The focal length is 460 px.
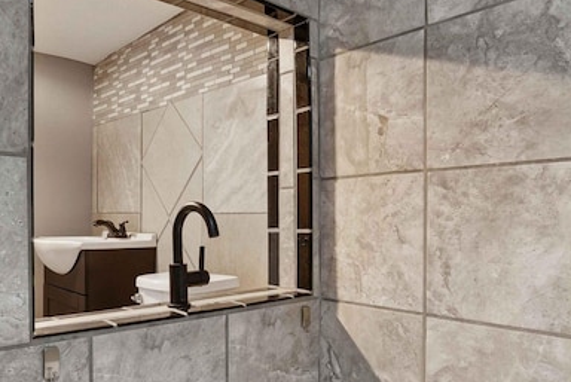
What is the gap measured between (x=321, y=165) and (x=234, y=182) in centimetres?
42

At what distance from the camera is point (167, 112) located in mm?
2073

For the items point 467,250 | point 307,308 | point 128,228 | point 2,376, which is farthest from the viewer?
point 128,228

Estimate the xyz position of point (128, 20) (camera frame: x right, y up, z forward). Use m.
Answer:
(-0.72, 0.78, 2.11)

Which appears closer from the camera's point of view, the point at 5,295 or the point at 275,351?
the point at 5,295

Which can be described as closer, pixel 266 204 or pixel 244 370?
pixel 244 370

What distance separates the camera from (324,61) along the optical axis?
1.49m

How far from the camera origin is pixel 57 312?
3.57ft

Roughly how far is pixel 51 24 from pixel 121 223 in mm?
925

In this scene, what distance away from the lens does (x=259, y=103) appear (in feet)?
5.45

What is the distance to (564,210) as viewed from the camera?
39.3 inches

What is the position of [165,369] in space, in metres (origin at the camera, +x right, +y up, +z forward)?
(-0.29, -0.43, 1.06)

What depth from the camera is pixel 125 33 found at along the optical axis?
218 centimetres

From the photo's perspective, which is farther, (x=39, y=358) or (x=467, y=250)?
(x=467, y=250)

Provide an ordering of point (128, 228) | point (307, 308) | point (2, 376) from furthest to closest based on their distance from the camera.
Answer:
point (128, 228) → point (307, 308) → point (2, 376)

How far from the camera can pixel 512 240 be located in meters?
1.07

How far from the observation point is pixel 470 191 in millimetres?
1139

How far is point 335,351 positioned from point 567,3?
104cm

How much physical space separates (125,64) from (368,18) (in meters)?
1.30

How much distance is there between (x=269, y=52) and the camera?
157cm

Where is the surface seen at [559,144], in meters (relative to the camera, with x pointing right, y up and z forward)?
(0.57, 0.09, 1.01)

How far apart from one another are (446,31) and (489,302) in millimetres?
665

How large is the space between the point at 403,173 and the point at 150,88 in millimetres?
1354
